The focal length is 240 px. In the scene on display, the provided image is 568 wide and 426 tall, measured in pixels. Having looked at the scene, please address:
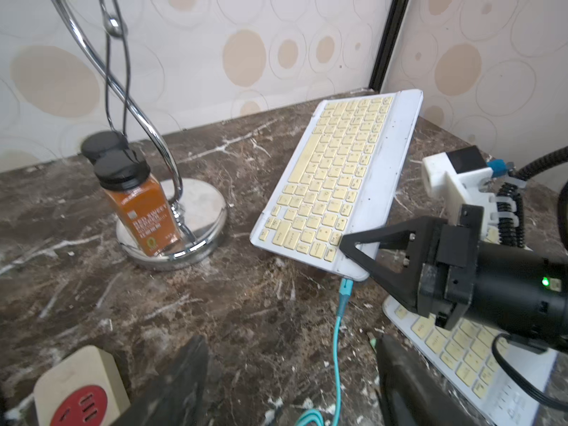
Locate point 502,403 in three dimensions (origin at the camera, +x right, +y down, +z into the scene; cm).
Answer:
(20.9, 17.0, 22.1)

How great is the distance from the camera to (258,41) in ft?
1.720

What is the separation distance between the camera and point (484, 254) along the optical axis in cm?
16.0

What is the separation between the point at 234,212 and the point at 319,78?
0.484 m

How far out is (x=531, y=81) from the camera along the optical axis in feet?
1.530

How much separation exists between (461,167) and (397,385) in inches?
7.63

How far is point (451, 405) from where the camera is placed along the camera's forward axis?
0.061 meters

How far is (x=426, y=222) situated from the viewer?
0.189 meters

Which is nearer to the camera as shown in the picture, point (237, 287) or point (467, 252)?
point (467, 252)

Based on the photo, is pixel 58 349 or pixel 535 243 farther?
pixel 535 243

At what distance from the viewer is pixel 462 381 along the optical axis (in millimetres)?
232

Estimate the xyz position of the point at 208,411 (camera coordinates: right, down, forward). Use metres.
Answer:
(-0.067, 0.164, 0.213)

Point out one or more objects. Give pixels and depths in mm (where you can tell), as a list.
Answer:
- cable (338, 332)
- keyboard (340, 176): 284 mm
- stiff plug (347, 288): 215 mm

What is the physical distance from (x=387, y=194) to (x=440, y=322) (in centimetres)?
11.8

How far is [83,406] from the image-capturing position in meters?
0.189

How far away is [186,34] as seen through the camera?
45.4 centimetres

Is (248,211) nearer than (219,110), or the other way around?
(248,211)

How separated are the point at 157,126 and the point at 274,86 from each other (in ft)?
0.954
